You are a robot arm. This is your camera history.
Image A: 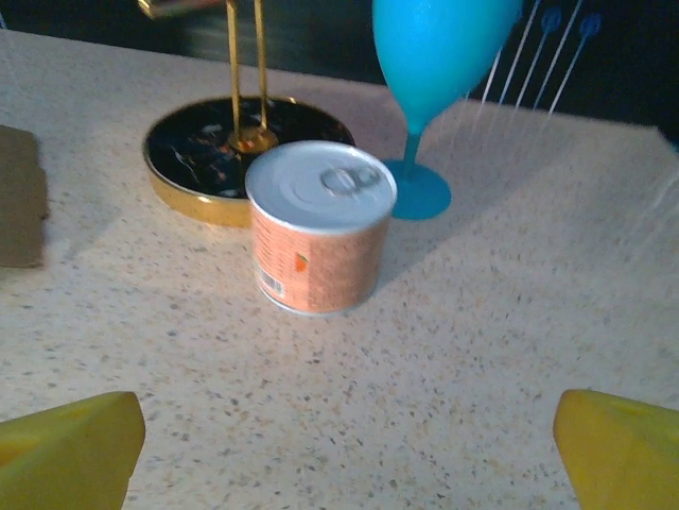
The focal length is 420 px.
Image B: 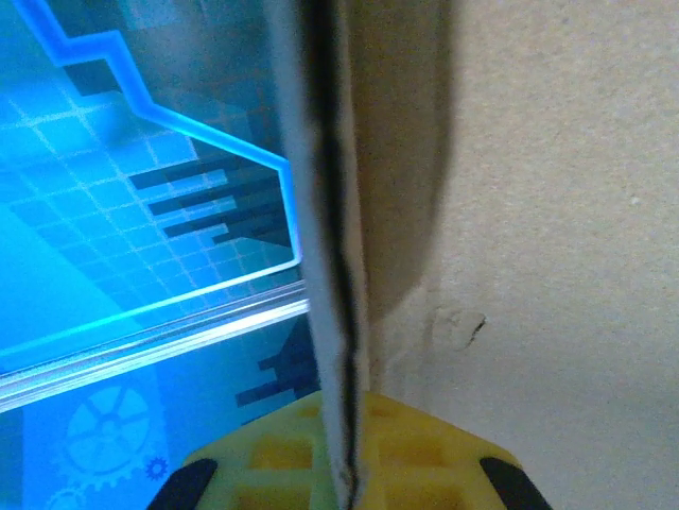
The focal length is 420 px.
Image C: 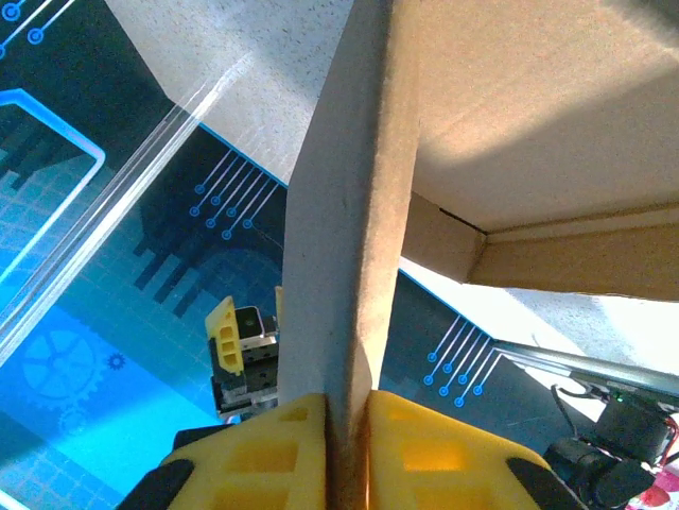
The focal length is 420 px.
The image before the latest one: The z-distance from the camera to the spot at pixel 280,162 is 435mm.
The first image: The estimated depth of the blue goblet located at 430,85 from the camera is 234mm.
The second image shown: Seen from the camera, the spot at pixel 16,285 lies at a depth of 455mm.
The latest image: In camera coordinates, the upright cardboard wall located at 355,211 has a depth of 80mm.
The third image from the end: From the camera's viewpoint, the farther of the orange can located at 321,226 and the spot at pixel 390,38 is the spot at pixel 390,38.
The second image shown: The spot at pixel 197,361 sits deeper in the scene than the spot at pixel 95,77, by 343mm.
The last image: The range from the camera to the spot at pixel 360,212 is 79mm.
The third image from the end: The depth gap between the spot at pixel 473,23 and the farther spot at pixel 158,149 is 85mm.
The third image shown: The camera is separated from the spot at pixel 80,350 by 724mm.
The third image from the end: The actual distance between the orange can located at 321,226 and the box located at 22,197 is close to 216mm.
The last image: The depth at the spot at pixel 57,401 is 712mm.
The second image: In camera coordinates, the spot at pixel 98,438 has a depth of 586mm.
